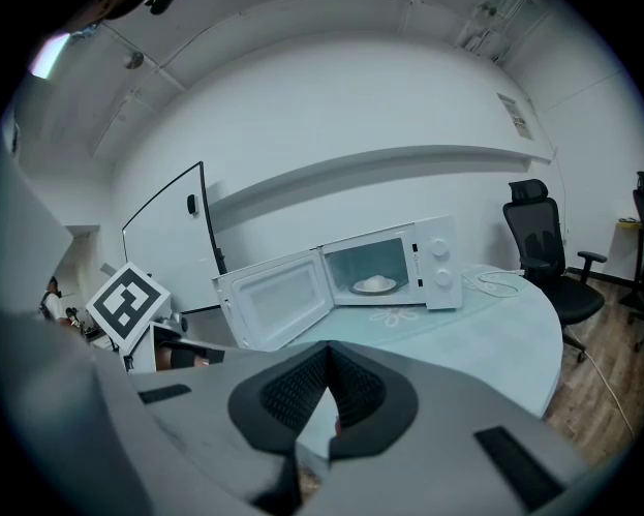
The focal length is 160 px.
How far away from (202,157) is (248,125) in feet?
1.42

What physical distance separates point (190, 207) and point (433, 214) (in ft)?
5.05

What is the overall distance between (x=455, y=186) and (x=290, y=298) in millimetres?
1276

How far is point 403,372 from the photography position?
58 mm

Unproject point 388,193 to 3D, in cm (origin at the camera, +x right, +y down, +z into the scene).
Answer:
(42.3, -41.5, 91.8)

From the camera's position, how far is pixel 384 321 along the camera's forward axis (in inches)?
16.48

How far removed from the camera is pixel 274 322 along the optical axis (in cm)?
42.0

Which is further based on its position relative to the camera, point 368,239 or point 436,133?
point 436,133

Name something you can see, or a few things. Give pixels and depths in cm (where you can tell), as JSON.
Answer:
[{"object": "dish", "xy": [375, 285], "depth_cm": 51.2}, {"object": "white microwave", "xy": [440, 267], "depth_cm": 32.7}, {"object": "white cable", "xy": [510, 292]}]

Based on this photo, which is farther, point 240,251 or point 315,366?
point 240,251

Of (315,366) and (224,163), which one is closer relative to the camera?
(315,366)

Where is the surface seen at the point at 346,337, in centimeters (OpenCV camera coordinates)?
(6.7, 21.7, 39.4)

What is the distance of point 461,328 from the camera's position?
0.880 feet

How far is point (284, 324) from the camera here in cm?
44.4

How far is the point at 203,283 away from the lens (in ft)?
2.71

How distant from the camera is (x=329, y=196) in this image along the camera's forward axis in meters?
0.96

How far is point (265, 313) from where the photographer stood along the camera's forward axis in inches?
15.81

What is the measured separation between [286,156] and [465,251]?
136.0 centimetres
